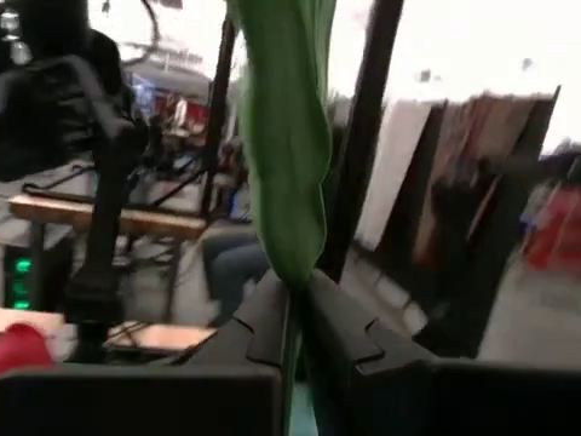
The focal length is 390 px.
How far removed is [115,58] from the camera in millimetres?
346

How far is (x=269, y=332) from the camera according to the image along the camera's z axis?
0.226ft

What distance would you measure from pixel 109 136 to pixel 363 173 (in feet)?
1.400

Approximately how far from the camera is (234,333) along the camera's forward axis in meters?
0.068

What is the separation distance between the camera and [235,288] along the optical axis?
216.4cm

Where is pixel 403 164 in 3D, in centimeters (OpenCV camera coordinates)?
(94.1, -45.1, 337.2)

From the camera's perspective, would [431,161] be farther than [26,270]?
Yes

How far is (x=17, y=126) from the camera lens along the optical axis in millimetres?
205

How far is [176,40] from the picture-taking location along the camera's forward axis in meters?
5.027

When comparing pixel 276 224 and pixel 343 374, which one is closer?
pixel 343 374

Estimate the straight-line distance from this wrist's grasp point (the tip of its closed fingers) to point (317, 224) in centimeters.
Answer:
2.3

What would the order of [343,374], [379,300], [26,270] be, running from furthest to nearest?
1. [379,300]
2. [26,270]
3. [343,374]

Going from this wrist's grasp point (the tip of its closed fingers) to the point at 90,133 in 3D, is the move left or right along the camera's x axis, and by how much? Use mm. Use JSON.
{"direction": "left", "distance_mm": 126}

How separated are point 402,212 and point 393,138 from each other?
662 millimetres

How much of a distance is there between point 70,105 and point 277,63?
194mm

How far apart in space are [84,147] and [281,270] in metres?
0.194

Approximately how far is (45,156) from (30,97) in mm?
34

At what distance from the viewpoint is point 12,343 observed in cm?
14.1

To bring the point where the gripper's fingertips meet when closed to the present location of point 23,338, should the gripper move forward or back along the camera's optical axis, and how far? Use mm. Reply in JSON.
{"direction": "forward", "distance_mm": 34}

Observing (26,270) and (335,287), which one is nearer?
(335,287)

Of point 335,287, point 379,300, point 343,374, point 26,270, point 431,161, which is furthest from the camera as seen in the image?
point 379,300

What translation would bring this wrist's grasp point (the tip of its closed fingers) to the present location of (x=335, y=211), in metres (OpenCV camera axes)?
(0.067, -0.030, 0.496)

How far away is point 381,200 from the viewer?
143.28 inches

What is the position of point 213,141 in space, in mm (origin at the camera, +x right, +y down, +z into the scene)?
(-345, -343, 1734)

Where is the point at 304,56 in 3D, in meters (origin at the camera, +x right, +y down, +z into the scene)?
(0.003, -0.035, 0.084)

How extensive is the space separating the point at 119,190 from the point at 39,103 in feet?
1.266

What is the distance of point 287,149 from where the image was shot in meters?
0.089
